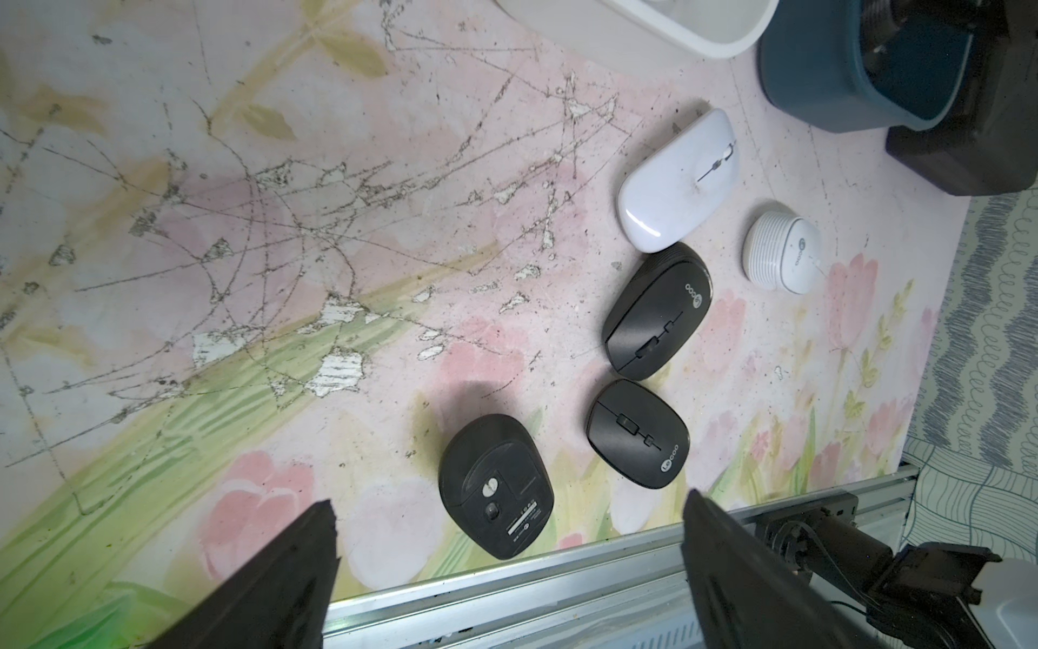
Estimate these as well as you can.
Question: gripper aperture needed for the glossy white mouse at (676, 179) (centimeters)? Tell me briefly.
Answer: roughly 5.8 cm

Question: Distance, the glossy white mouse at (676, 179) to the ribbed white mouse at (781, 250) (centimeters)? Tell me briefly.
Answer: I'd say 12.3 cm.

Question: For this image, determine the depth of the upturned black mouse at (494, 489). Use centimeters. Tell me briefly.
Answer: It's roughly 20.2 cm from the lens.

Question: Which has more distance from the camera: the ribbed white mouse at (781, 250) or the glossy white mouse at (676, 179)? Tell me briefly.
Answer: I'd go with the ribbed white mouse.

